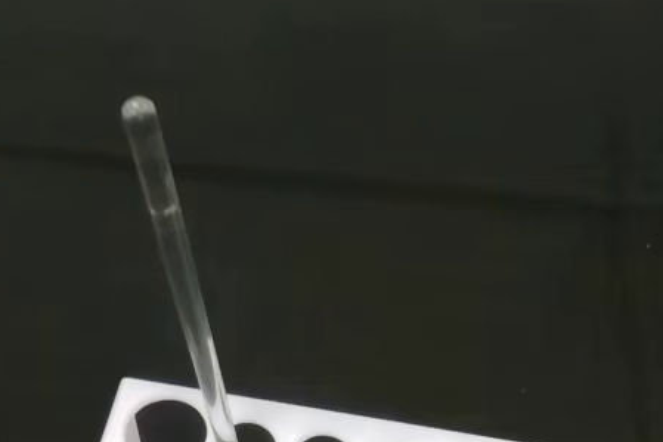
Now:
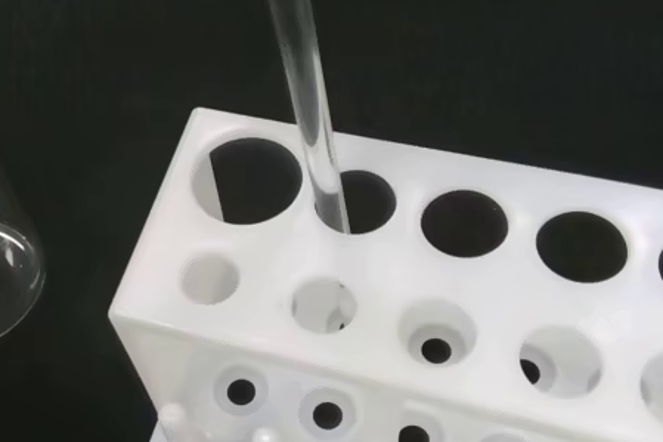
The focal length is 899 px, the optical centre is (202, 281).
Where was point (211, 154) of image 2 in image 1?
[137, 414]
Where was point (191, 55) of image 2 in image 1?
[107, 314]
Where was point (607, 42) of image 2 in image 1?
[423, 298]
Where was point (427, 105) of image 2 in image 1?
[294, 350]
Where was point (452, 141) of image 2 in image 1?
[315, 378]
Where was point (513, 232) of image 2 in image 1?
out of view
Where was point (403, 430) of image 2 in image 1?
out of view
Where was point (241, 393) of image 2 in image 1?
out of view
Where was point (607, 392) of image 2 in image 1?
out of view
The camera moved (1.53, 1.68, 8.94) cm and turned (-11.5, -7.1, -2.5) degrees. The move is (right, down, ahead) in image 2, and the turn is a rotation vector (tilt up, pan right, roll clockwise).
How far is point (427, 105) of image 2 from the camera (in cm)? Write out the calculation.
Match in image 1: (294, 350)
Lens distortion: small
Without the rotation = (294, 350) rotated by (11.5, 7.1, 2.5) degrees = (410, 175)
Disparity in y = 175 - 105 = 70 px
Pixels from centre = 175 - 281 = -106 px
Depth = (focal length * move down - pixels from centre * move ahead) / disparity = (899 * 1.68 - (-106) * 8.94) / 70 = (1510.32 - (-947.64)) / 70 = 2457.96 / 70 = 35.1 cm
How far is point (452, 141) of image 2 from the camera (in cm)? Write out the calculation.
Match in image 1: (315, 378)
Lens distortion: small
Without the rotation = (315, 378) rotated by (11.5, 7.1, 2.5) degrees = (430, 204)
Disparity in y = 204 - 141 = 63 px
Pixels from centre = 204 - 281 = -77 px
Depth = (focal length * move down - pixels from centre * move ahead) / disparity = (899 * 1.68 - (-77) * 8.94) / 63 = (1510.32 - (-688.38)) / 63 = 2198.7 / 63 = 34.9 cm
